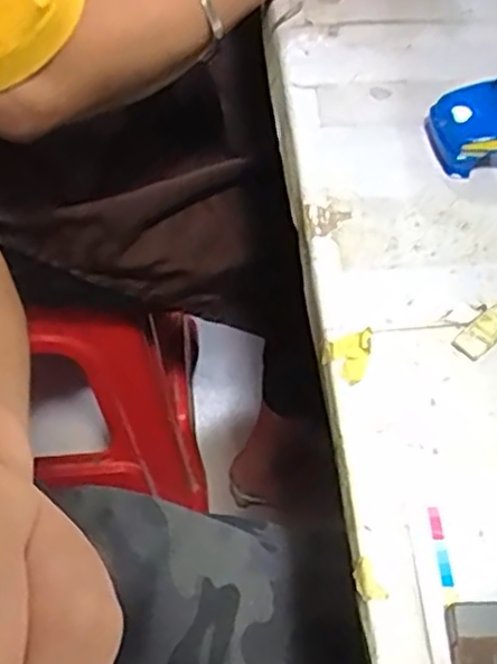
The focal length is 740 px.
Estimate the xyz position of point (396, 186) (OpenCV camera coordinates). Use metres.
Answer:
(0.083, -0.080, 0.420)

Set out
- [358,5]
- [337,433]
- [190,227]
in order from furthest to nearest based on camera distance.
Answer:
[190,227]
[358,5]
[337,433]

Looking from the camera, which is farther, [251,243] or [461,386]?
[251,243]

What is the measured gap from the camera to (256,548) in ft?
1.615

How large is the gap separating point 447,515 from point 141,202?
408mm

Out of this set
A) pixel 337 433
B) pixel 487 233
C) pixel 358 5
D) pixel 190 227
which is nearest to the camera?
pixel 337 433

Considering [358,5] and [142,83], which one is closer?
[142,83]

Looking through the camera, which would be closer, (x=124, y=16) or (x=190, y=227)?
(x=124, y=16)

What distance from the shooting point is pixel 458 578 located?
0.280 metres

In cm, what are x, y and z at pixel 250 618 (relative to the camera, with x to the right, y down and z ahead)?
(0.1, 18.8, 46.8)

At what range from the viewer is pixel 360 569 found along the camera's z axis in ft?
0.942

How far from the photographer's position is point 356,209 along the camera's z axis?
406 mm

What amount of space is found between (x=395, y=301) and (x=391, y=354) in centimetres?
3.1

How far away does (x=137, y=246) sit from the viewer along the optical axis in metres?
0.641

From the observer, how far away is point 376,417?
1.079ft

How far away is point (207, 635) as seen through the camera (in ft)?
1.477

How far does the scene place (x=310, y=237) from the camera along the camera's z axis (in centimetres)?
39.8

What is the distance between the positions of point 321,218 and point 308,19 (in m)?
0.180

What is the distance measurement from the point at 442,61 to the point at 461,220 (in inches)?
5.30

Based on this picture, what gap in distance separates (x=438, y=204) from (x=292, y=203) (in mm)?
80

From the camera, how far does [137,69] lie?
463mm

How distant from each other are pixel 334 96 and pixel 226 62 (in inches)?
11.81

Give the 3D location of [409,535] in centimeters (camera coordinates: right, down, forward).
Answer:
(6.5, 8.3, 29.2)
